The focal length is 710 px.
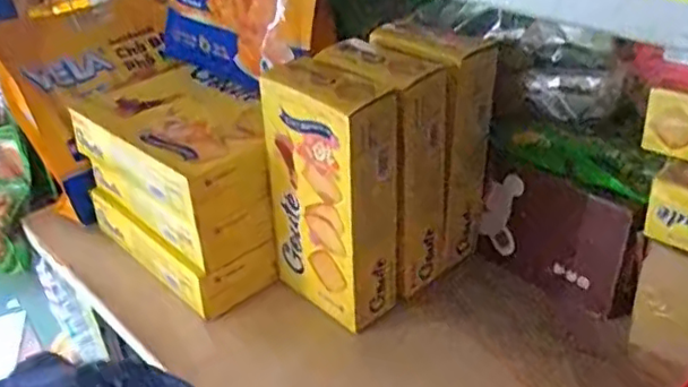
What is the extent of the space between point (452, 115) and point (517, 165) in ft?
0.327

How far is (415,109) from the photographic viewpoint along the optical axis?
58.7 cm

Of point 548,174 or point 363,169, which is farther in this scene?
point 548,174

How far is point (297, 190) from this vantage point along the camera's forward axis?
61.5cm

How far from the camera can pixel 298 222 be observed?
2.157 ft

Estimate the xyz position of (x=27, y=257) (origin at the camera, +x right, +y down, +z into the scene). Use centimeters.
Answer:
(-41.2, 8.3, 91.9)

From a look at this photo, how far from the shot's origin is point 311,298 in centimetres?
68.7

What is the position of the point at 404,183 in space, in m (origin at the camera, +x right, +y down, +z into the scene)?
(0.053, -0.008, 0.613)

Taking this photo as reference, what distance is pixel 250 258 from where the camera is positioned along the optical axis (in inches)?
26.67

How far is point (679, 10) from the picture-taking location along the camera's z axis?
168 millimetres

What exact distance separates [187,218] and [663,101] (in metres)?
0.421

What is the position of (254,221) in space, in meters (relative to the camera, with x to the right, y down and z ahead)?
(-0.084, 0.026, 0.662)

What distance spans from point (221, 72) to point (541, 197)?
377 millimetres

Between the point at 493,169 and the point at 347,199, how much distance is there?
0.196 metres

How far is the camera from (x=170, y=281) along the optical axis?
705mm

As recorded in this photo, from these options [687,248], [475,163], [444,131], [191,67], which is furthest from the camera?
[191,67]

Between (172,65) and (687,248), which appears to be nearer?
(687,248)

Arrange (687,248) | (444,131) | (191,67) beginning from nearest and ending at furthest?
(687,248)
(444,131)
(191,67)

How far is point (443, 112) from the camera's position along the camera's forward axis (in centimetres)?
61.5

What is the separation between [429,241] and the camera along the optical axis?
0.674m

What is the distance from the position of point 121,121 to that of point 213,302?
0.227m

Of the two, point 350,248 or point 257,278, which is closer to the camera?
point 350,248

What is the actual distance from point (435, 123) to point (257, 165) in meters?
0.167
